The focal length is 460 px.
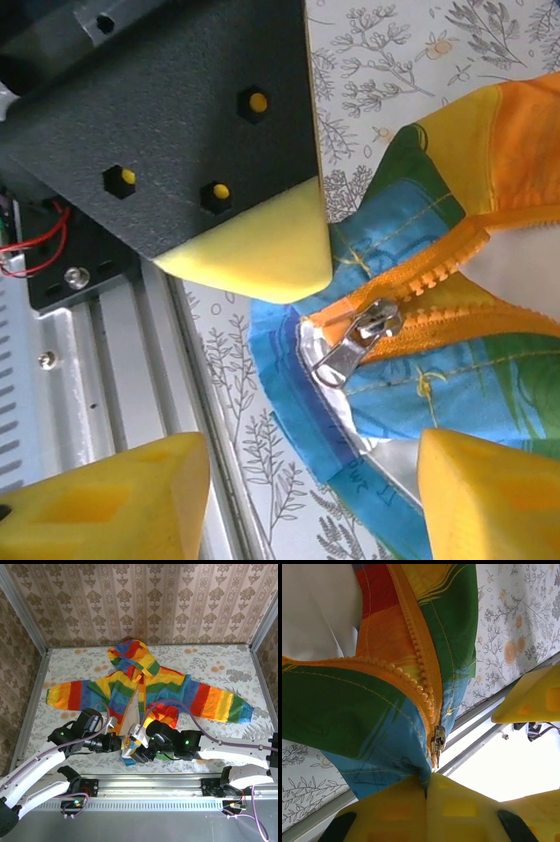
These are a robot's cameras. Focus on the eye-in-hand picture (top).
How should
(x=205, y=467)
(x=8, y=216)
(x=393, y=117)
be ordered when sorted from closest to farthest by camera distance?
(x=205, y=467), (x=393, y=117), (x=8, y=216)

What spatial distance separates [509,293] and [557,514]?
169mm

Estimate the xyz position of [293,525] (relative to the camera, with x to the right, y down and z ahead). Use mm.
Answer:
(6, 113, 208)

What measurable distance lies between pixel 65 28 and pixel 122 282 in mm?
210

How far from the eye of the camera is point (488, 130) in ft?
0.602

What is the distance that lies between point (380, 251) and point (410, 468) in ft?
0.414

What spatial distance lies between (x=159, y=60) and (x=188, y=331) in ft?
0.664

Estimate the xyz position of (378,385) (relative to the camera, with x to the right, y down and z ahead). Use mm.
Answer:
(27, 28, 121)

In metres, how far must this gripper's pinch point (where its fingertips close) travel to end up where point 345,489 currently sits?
0.120

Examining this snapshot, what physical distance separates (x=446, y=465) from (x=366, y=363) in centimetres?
4.7

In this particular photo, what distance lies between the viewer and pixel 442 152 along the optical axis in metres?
0.181

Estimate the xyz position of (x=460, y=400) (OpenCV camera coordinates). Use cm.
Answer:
(4.7, 3.1, 11.6)

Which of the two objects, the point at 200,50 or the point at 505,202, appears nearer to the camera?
the point at 200,50

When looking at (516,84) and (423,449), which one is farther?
(516,84)

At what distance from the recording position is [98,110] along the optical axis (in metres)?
0.073

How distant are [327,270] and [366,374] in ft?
0.113

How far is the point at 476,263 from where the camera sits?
8.50 inches

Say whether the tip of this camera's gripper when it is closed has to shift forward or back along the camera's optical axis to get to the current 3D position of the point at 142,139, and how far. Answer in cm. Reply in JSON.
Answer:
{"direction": "back", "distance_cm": 1.7}

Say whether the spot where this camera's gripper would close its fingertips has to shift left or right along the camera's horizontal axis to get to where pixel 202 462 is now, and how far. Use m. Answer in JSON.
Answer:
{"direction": "left", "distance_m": 0.022}

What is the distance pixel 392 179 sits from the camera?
0.116 metres

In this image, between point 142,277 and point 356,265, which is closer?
point 356,265

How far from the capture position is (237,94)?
0.072 m

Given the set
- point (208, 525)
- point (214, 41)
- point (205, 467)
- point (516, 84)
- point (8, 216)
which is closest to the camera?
point (214, 41)

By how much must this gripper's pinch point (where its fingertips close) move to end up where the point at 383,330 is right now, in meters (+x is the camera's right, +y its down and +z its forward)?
(0.019, -0.023, 0.021)

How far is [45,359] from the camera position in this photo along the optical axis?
272 mm

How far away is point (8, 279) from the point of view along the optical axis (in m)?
0.304

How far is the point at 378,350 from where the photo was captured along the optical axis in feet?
0.391
